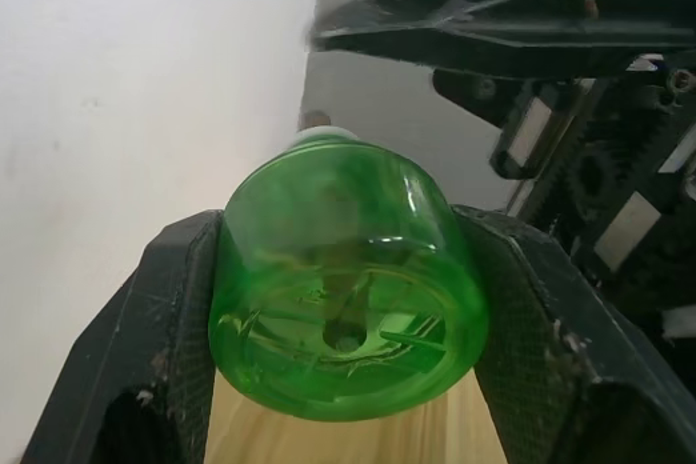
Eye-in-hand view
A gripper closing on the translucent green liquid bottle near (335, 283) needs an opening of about 0.040 m.
